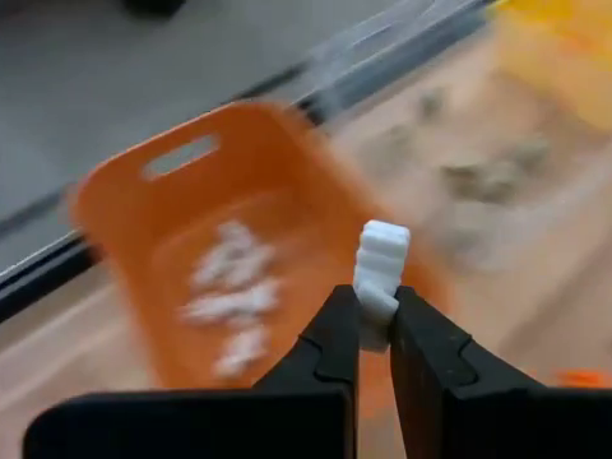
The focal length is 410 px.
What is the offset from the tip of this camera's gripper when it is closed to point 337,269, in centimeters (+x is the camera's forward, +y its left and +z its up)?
(17.2, -0.3, -0.7)

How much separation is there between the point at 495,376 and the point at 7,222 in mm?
1834

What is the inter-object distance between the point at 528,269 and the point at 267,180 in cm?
19.6

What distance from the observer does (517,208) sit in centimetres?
29.3

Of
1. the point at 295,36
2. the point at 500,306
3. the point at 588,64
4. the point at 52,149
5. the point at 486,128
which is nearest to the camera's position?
the point at 500,306

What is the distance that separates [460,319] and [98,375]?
0.231m

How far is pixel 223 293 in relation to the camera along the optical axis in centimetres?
27.8

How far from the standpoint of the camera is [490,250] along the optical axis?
27.8cm

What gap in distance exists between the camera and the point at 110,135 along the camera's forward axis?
1.731 m

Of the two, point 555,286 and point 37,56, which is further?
point 37,56

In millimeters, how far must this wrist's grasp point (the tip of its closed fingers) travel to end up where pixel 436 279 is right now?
92

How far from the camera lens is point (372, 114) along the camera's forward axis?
14.33 inches

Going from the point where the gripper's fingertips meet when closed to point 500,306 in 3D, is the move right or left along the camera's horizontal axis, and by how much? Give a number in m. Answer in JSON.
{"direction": "right", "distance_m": 0.107}

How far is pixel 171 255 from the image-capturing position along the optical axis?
0.303 meters

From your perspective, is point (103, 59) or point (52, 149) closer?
point (52, 149)

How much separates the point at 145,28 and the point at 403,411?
2469 millimetres

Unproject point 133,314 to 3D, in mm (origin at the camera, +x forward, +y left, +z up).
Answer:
(232, 94, -47)

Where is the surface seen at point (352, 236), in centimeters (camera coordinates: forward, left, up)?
(25.9, -3.0, -0.5)

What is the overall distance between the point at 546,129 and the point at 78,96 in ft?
6.729

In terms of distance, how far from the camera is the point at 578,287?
25.5cm

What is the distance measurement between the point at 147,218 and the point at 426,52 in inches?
11.05

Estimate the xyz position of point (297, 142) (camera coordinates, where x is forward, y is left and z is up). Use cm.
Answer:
(26.6, 0.5, 5.6)

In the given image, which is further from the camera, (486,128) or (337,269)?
(486,128)

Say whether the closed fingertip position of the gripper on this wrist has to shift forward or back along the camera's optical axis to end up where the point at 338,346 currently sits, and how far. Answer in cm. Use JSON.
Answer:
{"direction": "back", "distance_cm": 3.7}

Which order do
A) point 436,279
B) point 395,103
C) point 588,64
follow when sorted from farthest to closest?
point 395,103
point 588,64
point 436,279

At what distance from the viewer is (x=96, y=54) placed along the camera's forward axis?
2.080 meters

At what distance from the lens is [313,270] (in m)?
0.282
